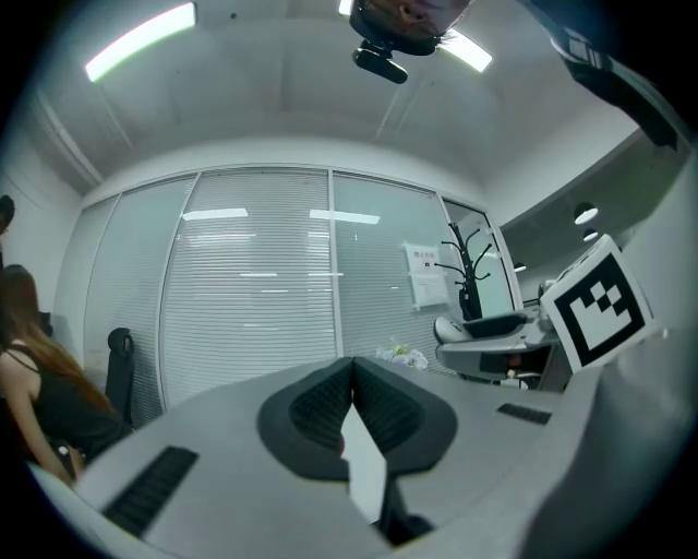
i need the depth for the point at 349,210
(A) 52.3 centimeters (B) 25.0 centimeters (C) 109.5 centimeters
(C)
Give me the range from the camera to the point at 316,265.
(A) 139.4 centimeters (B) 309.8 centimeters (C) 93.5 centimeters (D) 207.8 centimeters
(C)
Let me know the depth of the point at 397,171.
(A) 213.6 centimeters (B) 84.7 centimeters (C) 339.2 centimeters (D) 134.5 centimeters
(D)
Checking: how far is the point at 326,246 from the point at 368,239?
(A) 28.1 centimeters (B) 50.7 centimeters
(A)
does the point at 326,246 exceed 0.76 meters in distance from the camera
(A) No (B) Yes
(B)
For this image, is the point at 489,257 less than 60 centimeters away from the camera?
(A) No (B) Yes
(A)
